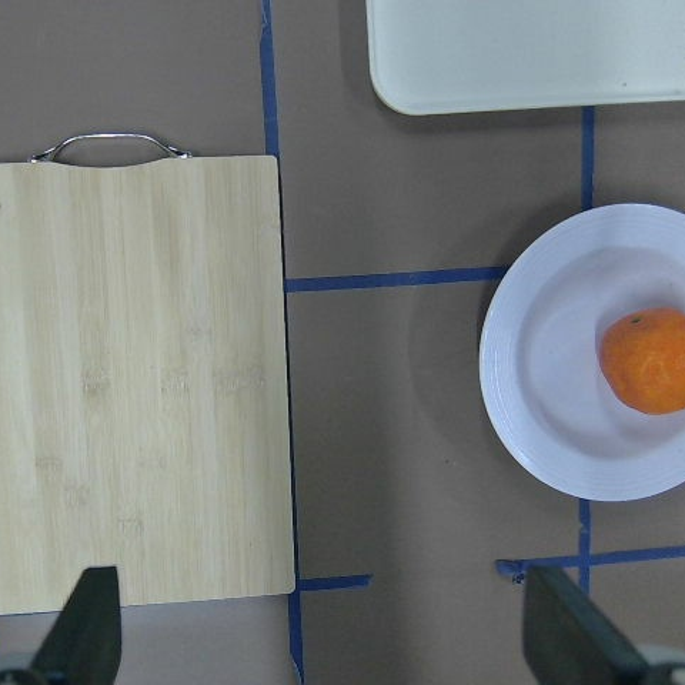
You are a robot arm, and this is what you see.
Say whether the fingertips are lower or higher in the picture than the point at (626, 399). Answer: In the picture, the fingertips appear lower than the point at (626, 399).
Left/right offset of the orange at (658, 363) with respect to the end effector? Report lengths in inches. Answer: Something like 10.3 in to the right.
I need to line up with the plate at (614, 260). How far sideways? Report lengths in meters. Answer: 0.248 m to the right or so.
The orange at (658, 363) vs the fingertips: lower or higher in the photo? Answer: The orange at (658, 363) is higher in the photo.
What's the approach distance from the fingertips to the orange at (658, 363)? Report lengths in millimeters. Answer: Approximately 310 mm.
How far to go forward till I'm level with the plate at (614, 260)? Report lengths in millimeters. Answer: Approx. 352 mm.
